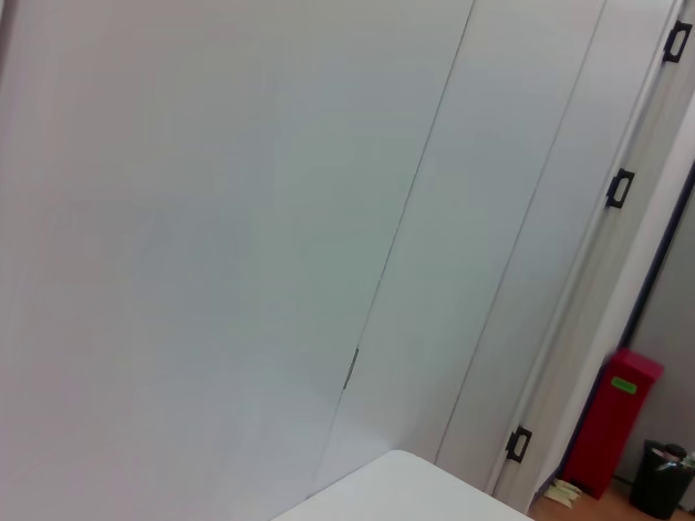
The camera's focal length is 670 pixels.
I need to know which is nearer the camera, the spot at pixel [139, 123] or the spot at pixel [416, 284].
=> the spot at pixel [139, 123]
Who is nearer to the camera, the spot at pixel [664, 445] or the spot at pixel [225, 73]?
=> the spot at pixel [225, 73]
Tell me the distance from the viewpoint to the spot at pixel [239, 452].
=> 19.9 in
I want to know how far the spot at pixel [690, 410] is from the camera.
=> 122.2 in
How far is the spot at pixel [158, 42] from where the picture was taken?
=> 12.1 in
dist the spot at pixel [158, 42] to the spot at pixel [664, 445]?
=> 132.6 in
How far is the spot at pixel [225, 73] from the spot at pixel [239, 452]?
=> 11.4 in
